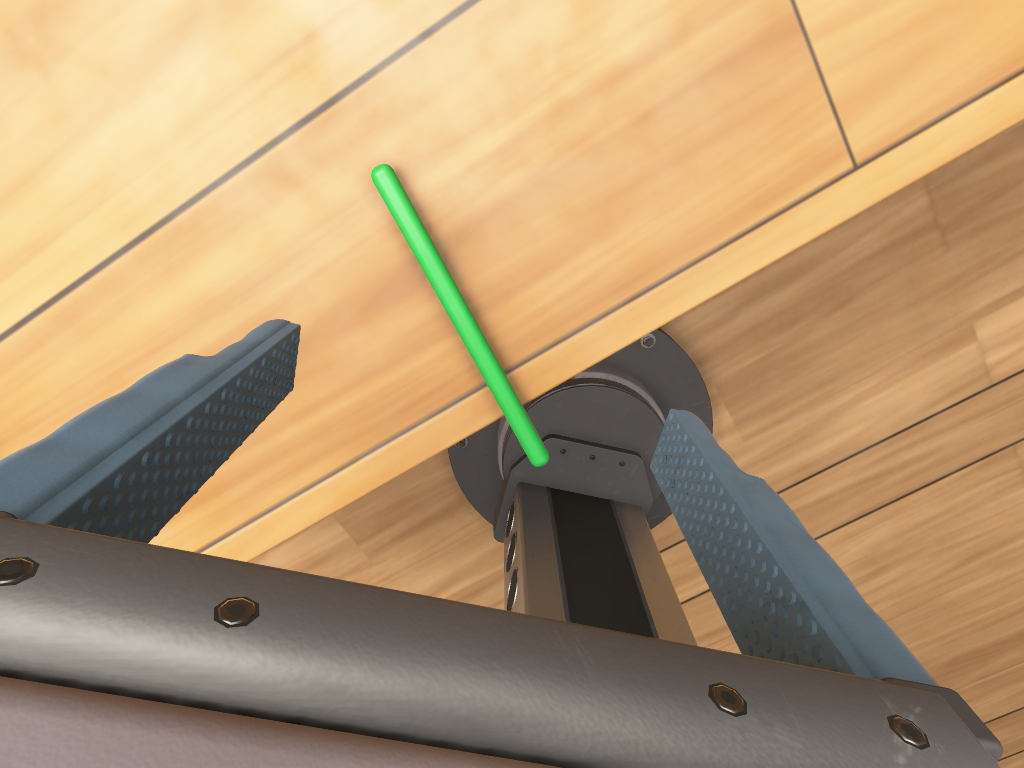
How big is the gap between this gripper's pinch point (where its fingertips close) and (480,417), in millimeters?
93

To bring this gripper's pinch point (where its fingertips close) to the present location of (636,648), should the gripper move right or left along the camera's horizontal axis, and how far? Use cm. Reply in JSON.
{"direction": "right", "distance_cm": 2.6}

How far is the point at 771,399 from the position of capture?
3.619 ft

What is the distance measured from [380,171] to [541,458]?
0.152 meters

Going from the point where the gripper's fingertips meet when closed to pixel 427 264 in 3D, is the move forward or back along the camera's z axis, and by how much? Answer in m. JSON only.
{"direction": "forward", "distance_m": 0.055}

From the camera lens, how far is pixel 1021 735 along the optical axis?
1.416 metres

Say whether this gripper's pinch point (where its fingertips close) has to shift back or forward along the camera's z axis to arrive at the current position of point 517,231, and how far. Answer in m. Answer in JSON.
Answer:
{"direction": "forward", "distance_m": 0.060}

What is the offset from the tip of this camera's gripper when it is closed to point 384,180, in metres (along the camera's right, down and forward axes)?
(-0.044, -0.091, 0.042)

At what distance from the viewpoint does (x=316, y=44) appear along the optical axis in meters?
0.241

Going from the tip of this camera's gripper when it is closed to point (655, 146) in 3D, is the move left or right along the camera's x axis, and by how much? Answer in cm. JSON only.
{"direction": "right", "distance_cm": 7.2}

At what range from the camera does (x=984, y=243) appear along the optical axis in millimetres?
1010

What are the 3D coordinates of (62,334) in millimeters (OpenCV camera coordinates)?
(-212, -23, 281)

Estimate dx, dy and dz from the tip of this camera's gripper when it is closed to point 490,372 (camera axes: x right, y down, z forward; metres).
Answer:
(0.000, -0.010, 0.073)

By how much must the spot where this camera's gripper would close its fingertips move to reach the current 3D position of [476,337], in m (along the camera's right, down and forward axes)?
(-0.007, -0.027, 0.067)

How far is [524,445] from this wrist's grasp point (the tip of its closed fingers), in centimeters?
9.2

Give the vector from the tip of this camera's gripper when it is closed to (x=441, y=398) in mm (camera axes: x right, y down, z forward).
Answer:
(-25, 2, 88)

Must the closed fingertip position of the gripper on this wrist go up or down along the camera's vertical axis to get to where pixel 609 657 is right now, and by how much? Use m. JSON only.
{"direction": "down", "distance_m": 0.029}

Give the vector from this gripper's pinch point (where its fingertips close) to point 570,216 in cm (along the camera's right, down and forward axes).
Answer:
(3.6, -8.0, 5.8)
